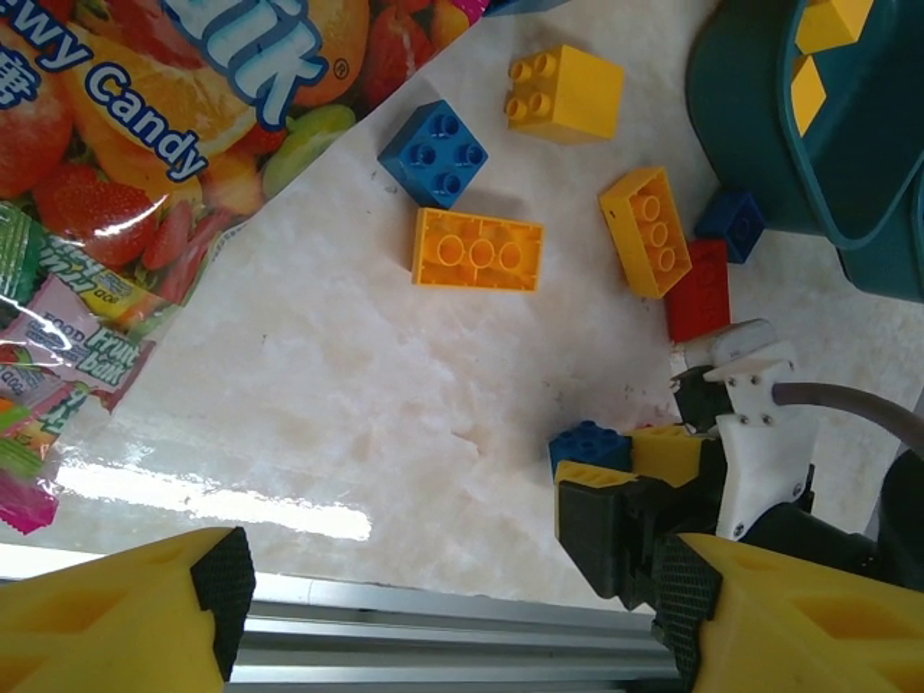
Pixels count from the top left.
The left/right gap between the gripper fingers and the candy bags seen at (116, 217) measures 9.0 centimetres left.
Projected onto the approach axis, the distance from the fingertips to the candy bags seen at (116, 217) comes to 7.8 centimetres.
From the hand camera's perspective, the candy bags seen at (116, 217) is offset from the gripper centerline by 3.9 centimetres up.
